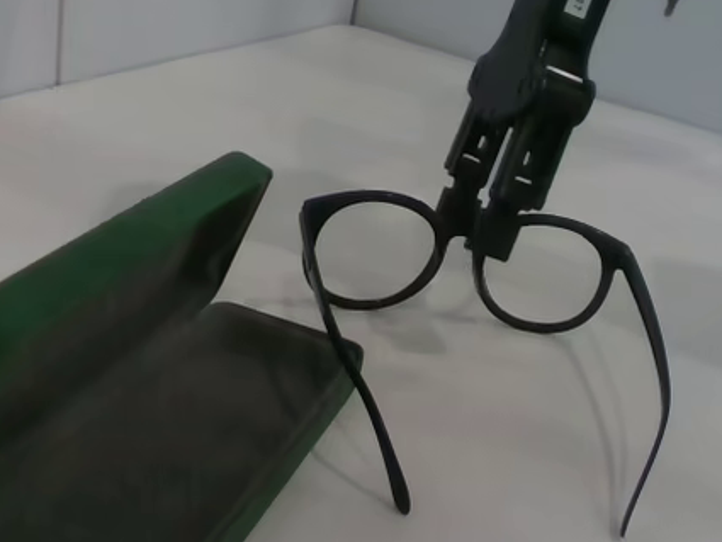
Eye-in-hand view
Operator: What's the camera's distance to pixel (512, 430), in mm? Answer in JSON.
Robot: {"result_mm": 392}
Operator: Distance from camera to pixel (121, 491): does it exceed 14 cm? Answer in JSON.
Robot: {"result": true}
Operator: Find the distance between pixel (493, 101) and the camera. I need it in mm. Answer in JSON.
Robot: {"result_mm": 412}
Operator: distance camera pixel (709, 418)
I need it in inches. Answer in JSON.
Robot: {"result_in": 16.7}
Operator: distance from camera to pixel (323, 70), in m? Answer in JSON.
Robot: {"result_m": 0.801}
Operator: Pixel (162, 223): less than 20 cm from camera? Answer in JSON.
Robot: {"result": false}
